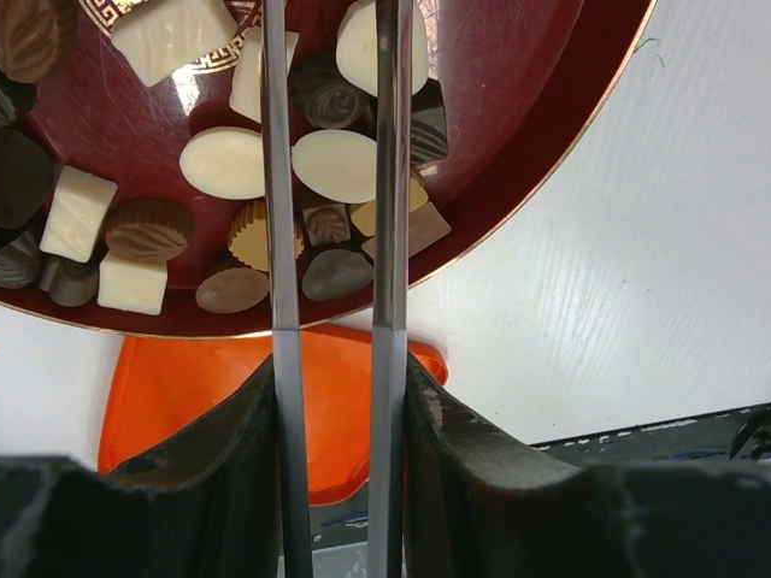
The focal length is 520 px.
If the end effector travels 200 millimetres straight along where it's pointed, does it stop short of the red plate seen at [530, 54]? Return a boolean.
False

do i go right to grab the red plate? Return a boolean.
True

